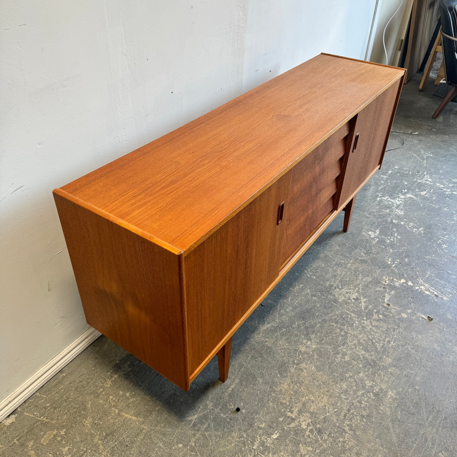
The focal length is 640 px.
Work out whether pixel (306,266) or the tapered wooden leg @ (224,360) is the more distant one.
pixel (306,266)
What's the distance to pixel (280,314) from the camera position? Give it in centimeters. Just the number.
280.3
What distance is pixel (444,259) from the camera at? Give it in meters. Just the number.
3.134
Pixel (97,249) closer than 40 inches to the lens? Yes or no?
No
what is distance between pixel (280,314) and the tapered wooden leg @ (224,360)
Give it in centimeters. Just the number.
47.0
